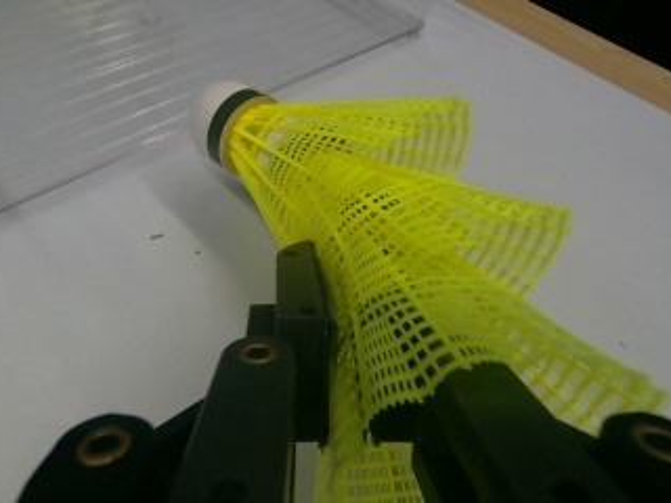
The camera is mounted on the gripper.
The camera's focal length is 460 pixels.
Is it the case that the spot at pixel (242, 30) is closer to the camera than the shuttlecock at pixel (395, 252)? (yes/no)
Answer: No
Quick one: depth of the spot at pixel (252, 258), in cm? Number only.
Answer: 14.9
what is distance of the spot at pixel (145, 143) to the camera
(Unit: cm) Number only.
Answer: 17.0
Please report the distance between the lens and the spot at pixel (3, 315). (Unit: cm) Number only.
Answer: 12.2
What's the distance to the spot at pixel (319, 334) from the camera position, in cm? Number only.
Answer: 7.4
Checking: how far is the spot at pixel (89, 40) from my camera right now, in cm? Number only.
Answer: 20.2
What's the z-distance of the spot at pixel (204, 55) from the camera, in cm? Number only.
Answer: 21.1
